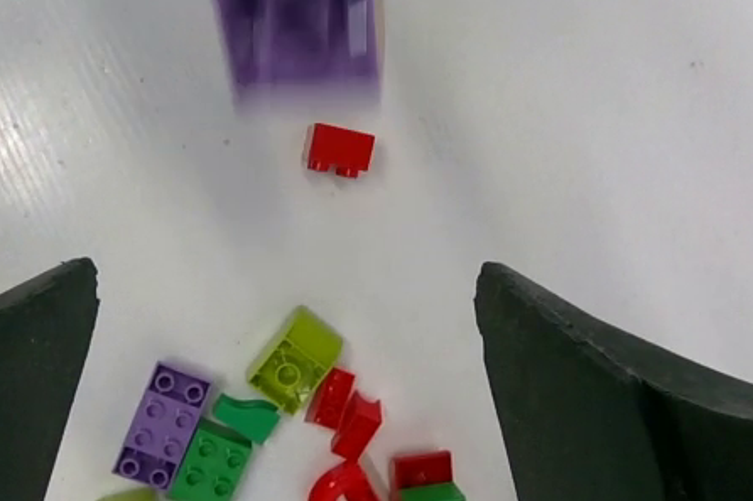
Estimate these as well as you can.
1. Would cropping away the right half of this picture keep the purple lego at x=171, y=407 in view? Format: JSON
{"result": "yes"}
2. The arm must reach the red lego at x=340, y=147, starting from the green brick at x=216, y=457; which direction across the image is that, right or left? Format: JSON
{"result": "right"}
3. A scanner reads this picture one horizontal line at a time, beginning with the bottom line. Which of the red lego at x=340, y=147 or the green brick at x=216, y=457 does it reach first? Format: JSON
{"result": "the green brick"}
4. Using screen coordinates where y increases downward, is the dy needed to move a cursor from the red lego at x=340, y=147 to the purple lego at x=171, y=407 positive or negative? Format: JSON
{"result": "positive"}
5. With image x growing to the right, if the target is the purple lego at x=171, y=407 and the gripper is at the green lego at x=296, y=361, is the error (target x minus gripper x) positive or negative? Format: JSON
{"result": "negative"}
6. Looking through the camera, which side of the green brick at x=216, y=457 does the red lego at x=340, y=147 sit on, left or right? Format: JSON
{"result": "right"}
